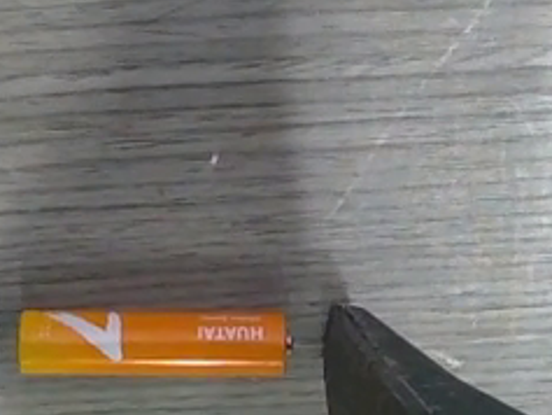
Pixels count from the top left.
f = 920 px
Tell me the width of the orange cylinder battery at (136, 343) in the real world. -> My estimate is 1.0 cm.
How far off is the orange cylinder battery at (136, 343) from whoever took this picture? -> It's 14.6 cm away.
